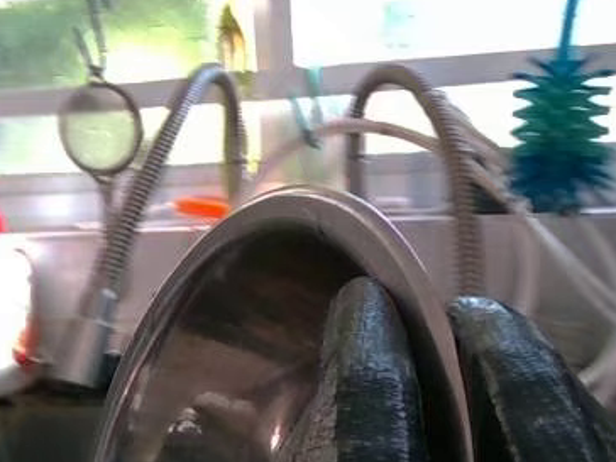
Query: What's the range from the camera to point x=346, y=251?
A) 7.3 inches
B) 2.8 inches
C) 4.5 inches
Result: C
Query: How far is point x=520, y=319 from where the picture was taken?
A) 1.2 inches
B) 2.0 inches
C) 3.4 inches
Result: C
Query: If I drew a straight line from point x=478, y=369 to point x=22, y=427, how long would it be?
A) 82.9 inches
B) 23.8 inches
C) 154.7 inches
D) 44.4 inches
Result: B
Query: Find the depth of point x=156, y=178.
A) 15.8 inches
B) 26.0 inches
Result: A
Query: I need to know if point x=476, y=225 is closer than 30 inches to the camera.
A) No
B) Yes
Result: B
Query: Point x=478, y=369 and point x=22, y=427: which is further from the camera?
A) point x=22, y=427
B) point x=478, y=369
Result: A
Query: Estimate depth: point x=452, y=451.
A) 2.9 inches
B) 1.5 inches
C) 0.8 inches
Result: A
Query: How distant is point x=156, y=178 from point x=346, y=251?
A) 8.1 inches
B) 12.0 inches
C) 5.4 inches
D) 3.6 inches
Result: B
